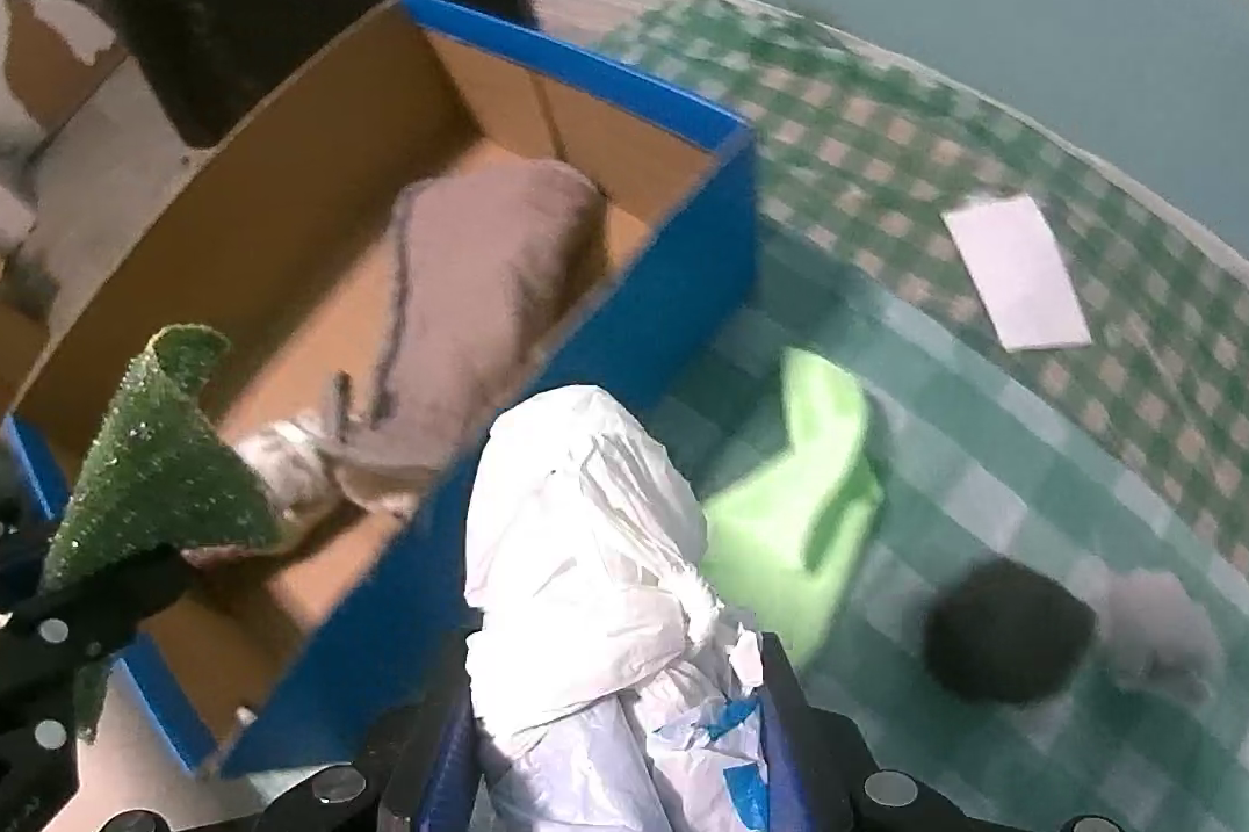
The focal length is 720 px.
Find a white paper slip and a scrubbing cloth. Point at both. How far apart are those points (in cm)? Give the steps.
White paper slip: at (1002, 237), depth ≈ 66.5 cm
Scrubbing cloth: at (789, 530), depth ≈ 28.4 cm
Offset across the image ≈ 44.6 cm
Depth offset = 66.5 - 28.4 = 38.1 cm
Total distance = √(offset across the image² + depth offset²) = √(44.6² + 38.1²) = 58.7 cm
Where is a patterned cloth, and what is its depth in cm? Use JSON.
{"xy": [853, 168], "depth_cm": 74.6}
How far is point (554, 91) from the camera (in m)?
0.30
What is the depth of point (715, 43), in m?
0.81
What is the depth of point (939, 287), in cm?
67.3
